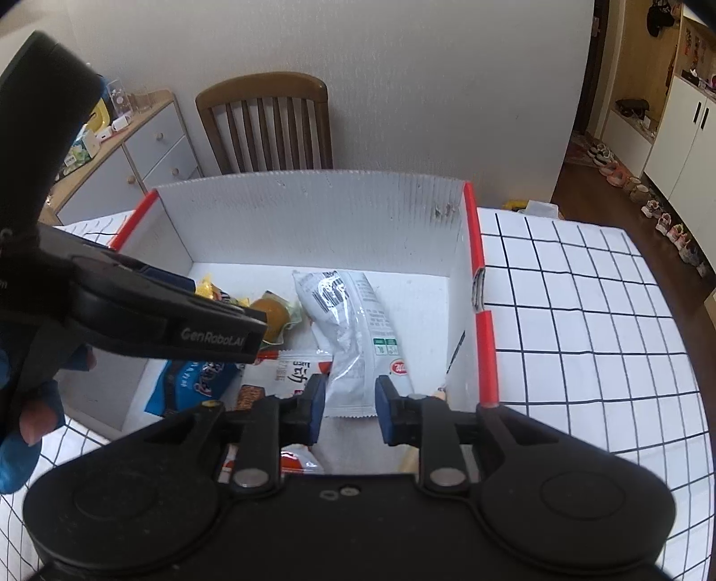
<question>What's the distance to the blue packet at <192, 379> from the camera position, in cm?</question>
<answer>About 21.9 cm from the camera.</answer>
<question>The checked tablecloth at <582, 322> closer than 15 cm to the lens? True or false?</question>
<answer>false</answer>
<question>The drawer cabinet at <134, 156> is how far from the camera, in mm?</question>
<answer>Roughly 696 mm from the viewpoint.</answer>
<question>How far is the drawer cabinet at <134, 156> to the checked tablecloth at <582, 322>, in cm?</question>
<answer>Estimated: 100.5 cm.</answer>
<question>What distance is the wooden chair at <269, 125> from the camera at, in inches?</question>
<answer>Estimated at 35.7 in.</answer>
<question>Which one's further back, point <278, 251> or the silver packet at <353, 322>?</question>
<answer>That would be point <278, 251>.</answer>
